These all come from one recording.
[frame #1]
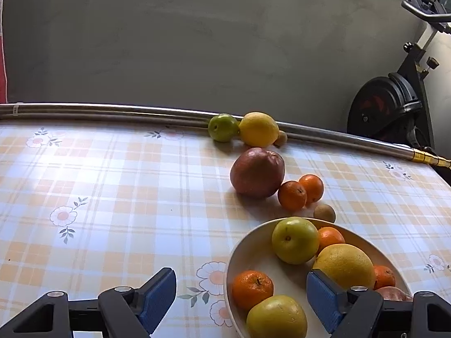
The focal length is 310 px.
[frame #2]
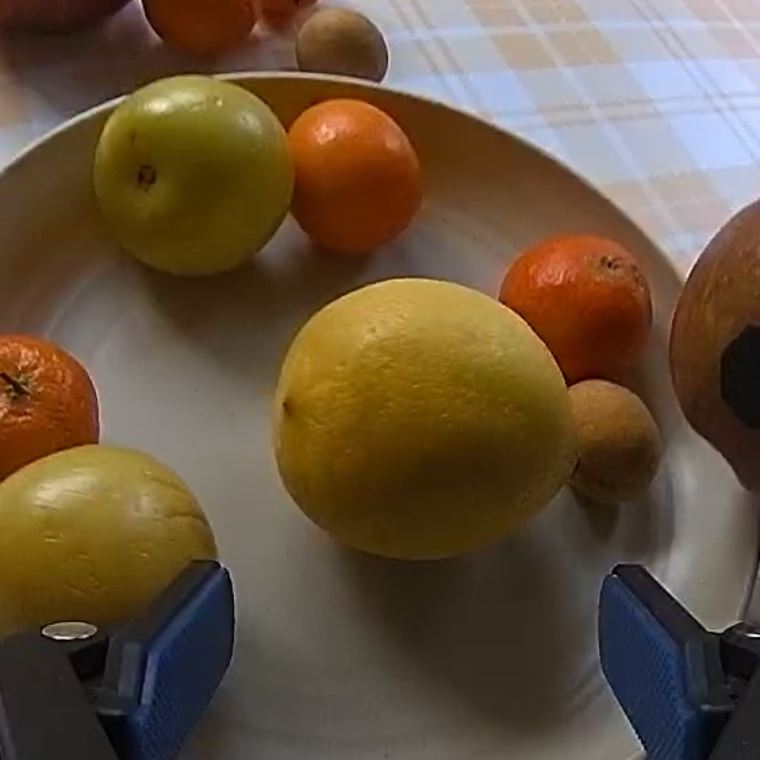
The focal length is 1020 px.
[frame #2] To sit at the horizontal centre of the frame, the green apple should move right.
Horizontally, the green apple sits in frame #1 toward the right.
